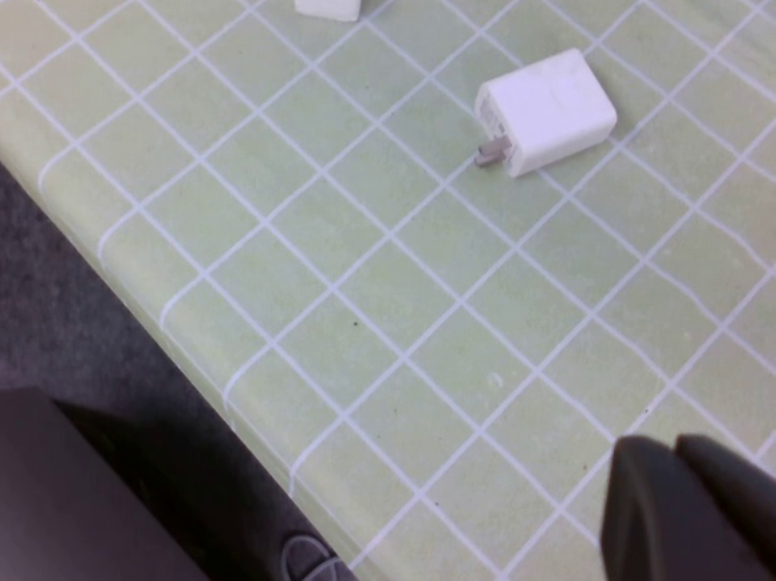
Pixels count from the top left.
Width-wise, the white charger at (x=544, y=111) comes in at 57mm.
